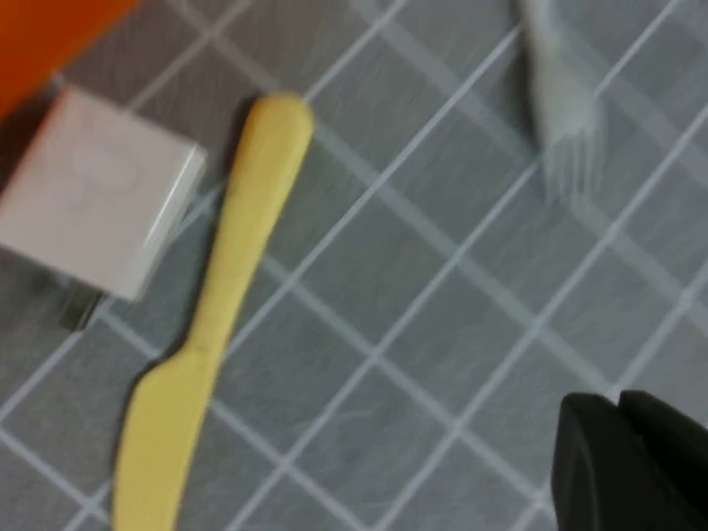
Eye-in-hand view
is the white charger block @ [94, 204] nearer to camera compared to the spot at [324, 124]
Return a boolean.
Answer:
True
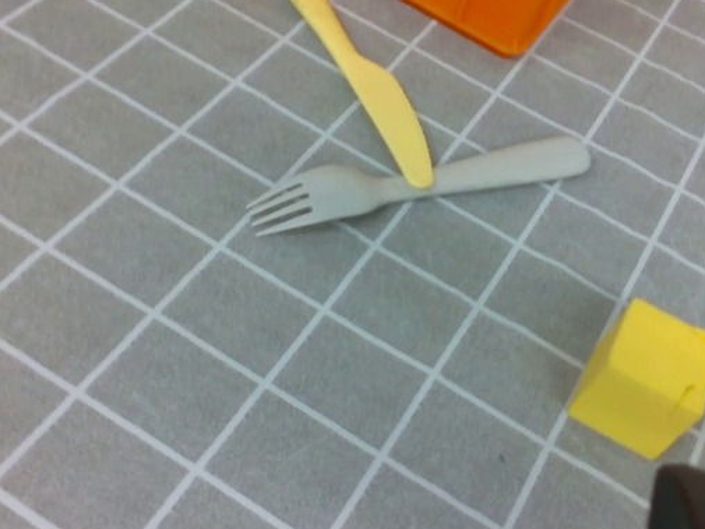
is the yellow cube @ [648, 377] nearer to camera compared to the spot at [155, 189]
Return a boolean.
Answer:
True
